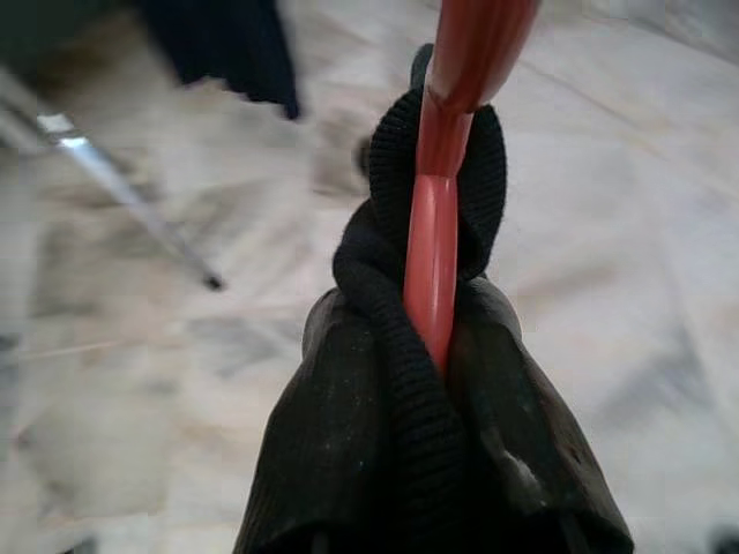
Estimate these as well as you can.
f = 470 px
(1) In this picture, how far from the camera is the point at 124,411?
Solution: It's roughly 79.1 centimeters from the lens.
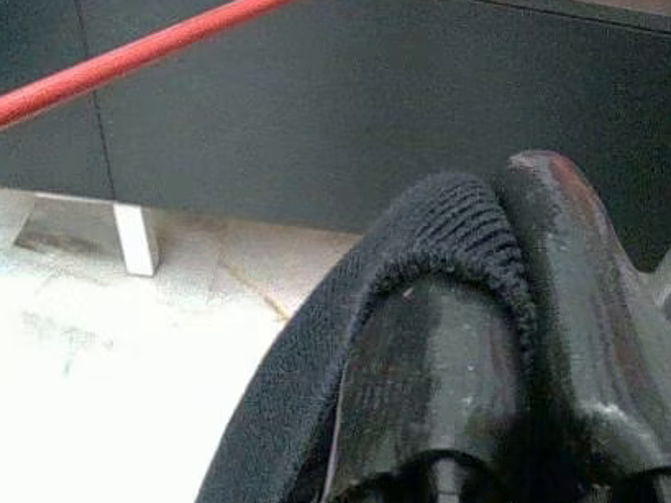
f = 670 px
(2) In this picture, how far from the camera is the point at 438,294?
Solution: It's roughly 6.3 centimeters from the lens.
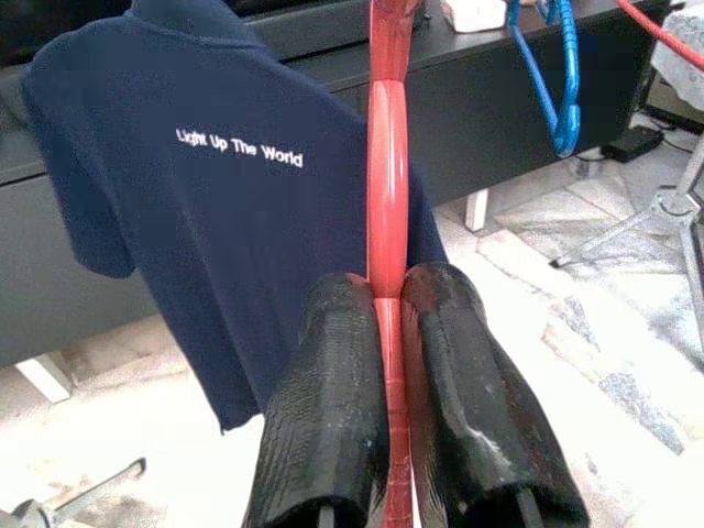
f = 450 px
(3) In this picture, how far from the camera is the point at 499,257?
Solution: It's roughly 112.2 centimeters from the lens.
